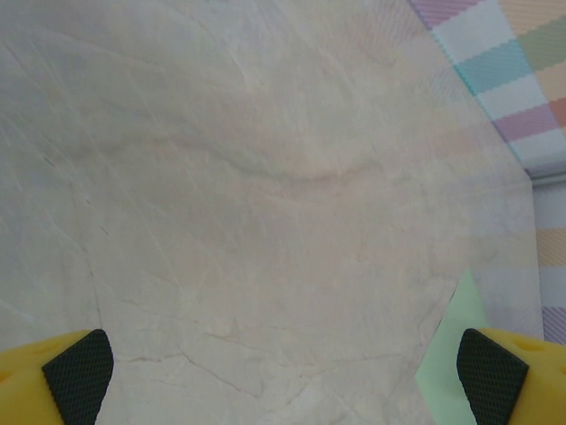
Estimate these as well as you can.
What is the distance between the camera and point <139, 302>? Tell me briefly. 177mm.
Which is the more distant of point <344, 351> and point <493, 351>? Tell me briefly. Point <344, 351> is more distant.
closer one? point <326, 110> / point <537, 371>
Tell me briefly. Looks like point <537, 371>.
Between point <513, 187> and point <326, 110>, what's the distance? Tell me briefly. Approximately 562mm.
